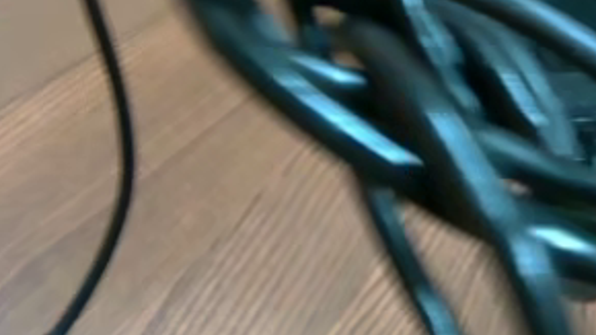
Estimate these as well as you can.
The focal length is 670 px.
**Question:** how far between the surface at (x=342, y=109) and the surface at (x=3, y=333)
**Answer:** 45.8cm

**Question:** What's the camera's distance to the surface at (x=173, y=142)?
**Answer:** 63.5cm

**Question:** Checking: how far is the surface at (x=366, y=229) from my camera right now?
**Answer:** 56.1cm

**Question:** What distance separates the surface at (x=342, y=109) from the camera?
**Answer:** 8.7cm

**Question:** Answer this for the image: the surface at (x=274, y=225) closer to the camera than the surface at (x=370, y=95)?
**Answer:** nope

